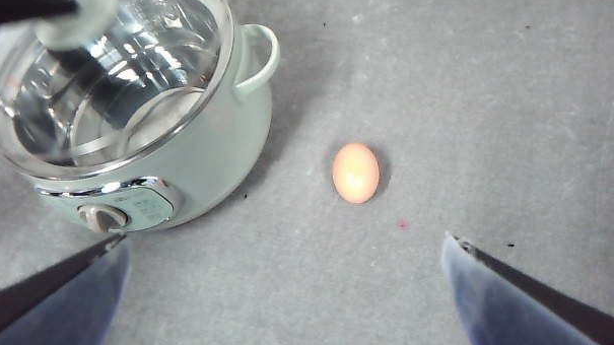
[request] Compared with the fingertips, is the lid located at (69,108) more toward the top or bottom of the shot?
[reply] top
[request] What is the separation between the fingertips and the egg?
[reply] about 280 mm
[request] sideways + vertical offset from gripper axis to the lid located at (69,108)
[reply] 225 mm to the left / 47 mm down
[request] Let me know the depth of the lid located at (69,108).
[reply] about 457 mm
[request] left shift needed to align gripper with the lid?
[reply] yes
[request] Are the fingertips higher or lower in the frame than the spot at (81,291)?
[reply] higher
